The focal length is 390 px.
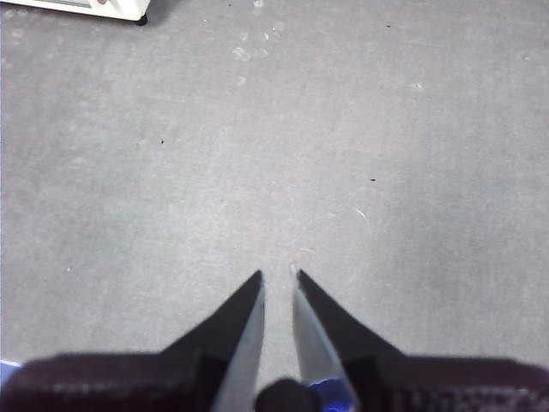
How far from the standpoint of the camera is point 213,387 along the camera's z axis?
6.6 centimetres

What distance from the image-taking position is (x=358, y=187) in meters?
0.435

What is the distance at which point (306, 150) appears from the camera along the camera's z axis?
0.453 m

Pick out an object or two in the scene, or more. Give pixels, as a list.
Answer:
- oven [87, 8]

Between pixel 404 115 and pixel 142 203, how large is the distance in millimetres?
325

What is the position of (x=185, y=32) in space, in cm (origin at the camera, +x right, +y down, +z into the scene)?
(-12.8, -23.2, 52.2)

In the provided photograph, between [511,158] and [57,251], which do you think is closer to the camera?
[57,251]

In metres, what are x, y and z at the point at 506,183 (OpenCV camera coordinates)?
(0.256, -0.024, 0.443)

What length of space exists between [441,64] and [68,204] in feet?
1.590

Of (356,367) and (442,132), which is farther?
(442,132)

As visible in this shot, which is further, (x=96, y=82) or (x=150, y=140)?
(x=96, y=82)

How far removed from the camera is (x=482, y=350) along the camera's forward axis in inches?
14.47

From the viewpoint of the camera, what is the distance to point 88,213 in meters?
0.410

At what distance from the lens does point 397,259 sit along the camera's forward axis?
1.318ft

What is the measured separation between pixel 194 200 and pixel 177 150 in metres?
0.068

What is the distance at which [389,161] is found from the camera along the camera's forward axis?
1.473ft

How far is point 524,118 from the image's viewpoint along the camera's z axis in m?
0.480

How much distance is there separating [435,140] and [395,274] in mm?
176
